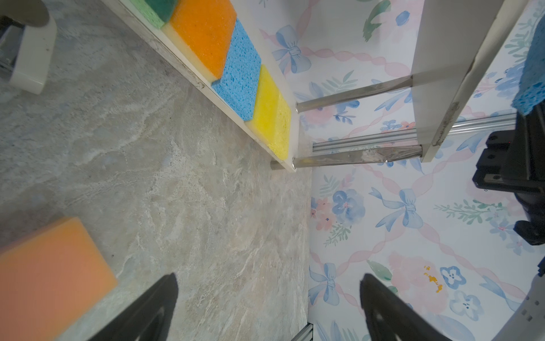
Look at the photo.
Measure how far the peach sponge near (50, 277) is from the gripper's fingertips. 171 millimeters.
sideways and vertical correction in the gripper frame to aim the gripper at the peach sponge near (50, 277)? Left by 162 millimeters and down by 40 millimeters.
